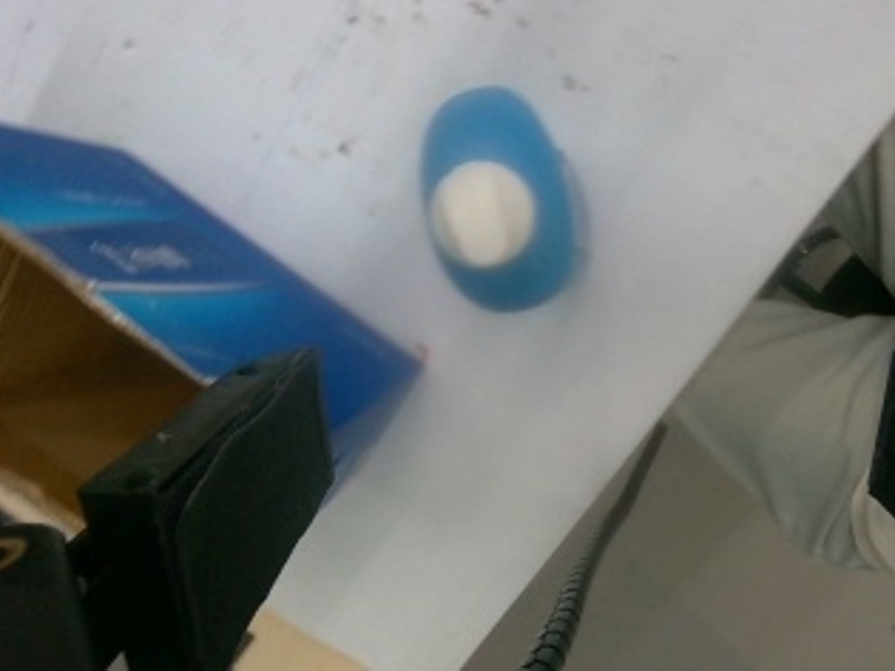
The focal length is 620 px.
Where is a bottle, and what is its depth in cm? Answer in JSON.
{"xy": [504, 203], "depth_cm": 18.6}
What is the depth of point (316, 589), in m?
0.436
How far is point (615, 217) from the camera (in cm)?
37.5
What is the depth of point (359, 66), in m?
0.377
